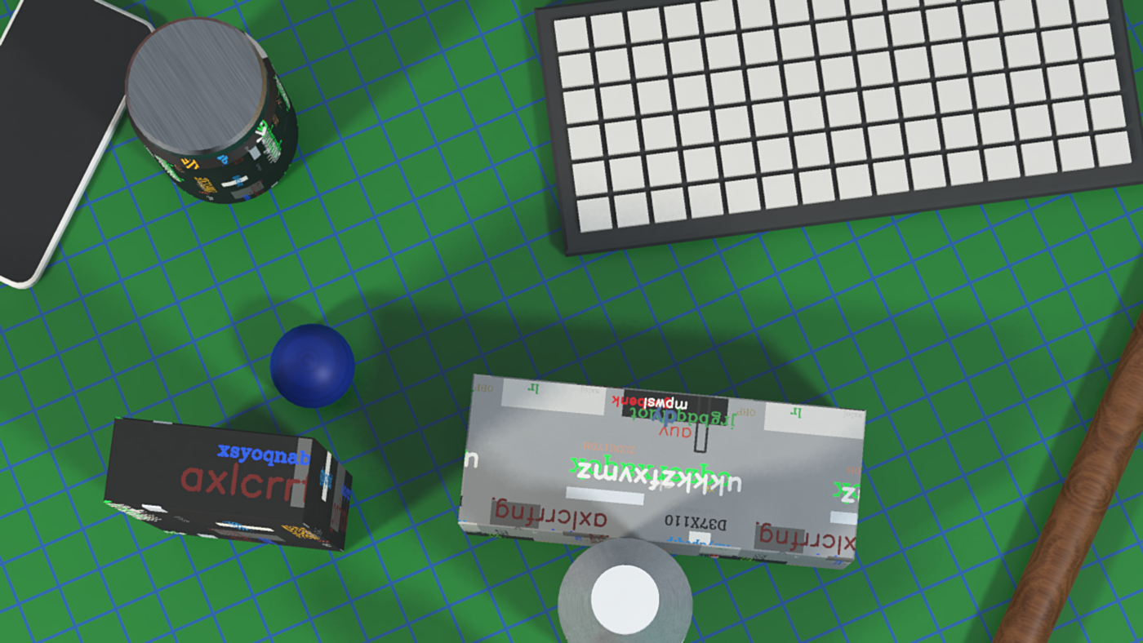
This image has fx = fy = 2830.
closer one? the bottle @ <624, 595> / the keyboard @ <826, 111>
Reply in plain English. It looks like the bottle is nearer.
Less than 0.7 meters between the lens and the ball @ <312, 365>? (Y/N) N
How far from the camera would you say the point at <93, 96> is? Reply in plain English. It's about 1.46 meters away.
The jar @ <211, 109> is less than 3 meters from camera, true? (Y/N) Y
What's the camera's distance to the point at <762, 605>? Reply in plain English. Looks like 1.43 meters.
